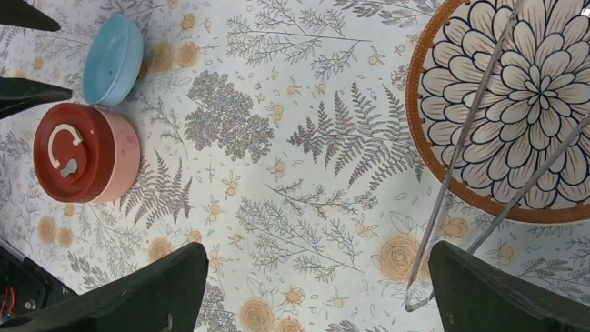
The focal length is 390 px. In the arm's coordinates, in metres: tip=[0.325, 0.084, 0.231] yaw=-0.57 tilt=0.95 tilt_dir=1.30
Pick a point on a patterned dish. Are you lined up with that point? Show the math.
Patterned dish: at (417, 87)
Spot straight below the gripper: (417, 224)
Gap right in the picture ≈ 0.008 m
Gap up in the picture ≈ 0.114 m
Picture right, in the arm's axes = (cos(yaw), sin(yaw)) = (cos(-0.57), sin(-0.57)) = (0.842, -0.540)
Picture up, in the arm's axes = (-sin(yaw), cos(yaw)) = (0.540, 0.842)
Move = gap right × picture right + gap up × picture up = 0.008 × (0.842, -0.540) + 0.114 × (0.540, 0.842) = (0.068, 0.092) m
Target = tip + move = (0.325, 0.084) + (0.068, 0.092) = (0.393, 0.176) m
Length of the move = √(0.068² + 0.092²) = 0.114 m
Lined up (within 0.02 m)? 0.114 ≥ 0.02, so no
